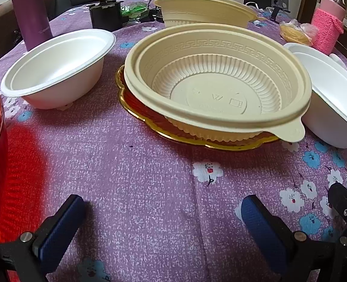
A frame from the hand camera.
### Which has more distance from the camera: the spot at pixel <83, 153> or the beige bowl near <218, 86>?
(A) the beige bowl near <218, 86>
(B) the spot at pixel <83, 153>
(A) the beige bowl near <218, 86>

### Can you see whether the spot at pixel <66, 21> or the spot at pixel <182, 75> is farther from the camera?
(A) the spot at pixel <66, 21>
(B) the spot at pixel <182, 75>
(A) the spot at pixel <66, 21>

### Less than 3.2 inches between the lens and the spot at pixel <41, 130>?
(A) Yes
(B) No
(B) No

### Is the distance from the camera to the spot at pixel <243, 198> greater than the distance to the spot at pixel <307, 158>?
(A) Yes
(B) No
(B) No

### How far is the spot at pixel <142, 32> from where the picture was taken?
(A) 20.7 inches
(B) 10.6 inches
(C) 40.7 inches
(B) 10.6 inches

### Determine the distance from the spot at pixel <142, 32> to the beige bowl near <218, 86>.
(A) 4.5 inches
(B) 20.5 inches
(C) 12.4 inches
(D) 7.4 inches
(D) 7.4 inches

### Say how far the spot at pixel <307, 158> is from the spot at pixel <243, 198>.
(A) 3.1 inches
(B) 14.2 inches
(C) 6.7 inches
(A) 3.1 inches

